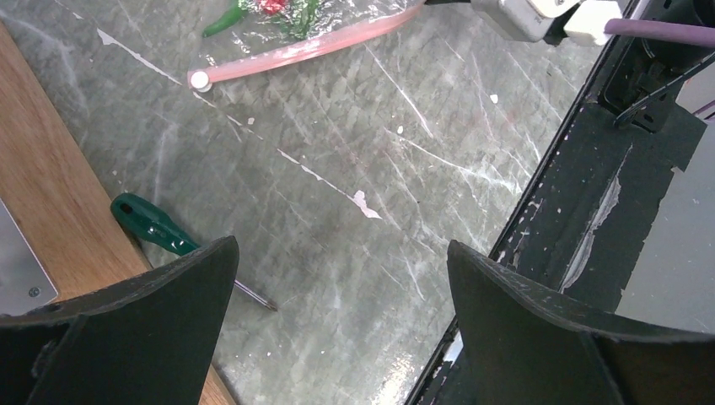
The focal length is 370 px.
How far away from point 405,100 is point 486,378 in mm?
301

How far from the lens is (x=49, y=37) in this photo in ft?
1.124

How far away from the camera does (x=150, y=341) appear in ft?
0.287

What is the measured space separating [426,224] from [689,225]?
26.7 centimetres

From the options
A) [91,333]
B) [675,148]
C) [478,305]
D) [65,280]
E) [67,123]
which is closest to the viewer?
[91,333]

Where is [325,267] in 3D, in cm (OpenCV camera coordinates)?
(-2.7, 5.5, 32.1)

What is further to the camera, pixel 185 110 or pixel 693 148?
pixel 693 148

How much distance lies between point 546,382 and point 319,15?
38.8cm

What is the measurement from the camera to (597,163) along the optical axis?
0.365 metres

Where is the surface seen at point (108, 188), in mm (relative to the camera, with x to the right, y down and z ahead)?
(-218, -14, 317)

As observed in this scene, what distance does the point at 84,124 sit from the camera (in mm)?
328

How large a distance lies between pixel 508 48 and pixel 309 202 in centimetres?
26.9

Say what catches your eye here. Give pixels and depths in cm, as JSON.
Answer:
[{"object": "green-handled screwdriver", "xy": [151, 224], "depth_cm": 29.4}]

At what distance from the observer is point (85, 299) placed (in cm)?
8.4

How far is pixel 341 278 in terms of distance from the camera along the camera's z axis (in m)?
0.320

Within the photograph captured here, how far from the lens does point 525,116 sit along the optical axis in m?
0.371

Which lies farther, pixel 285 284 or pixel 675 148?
pixel 675 148

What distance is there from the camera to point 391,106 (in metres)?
0.360
